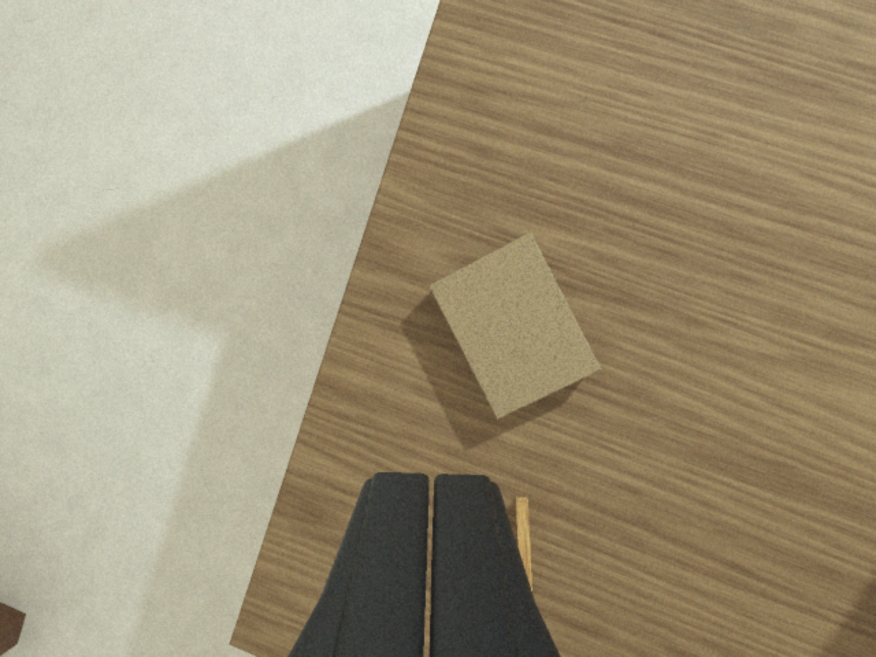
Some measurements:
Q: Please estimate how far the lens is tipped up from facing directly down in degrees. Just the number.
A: 8
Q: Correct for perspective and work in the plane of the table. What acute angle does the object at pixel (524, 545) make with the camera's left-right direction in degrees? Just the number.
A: 87
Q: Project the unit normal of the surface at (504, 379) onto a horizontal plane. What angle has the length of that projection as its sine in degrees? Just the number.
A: 0
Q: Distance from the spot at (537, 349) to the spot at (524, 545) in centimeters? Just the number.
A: 14.4
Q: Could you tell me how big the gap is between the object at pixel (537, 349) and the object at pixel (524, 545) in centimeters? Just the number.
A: 6.5
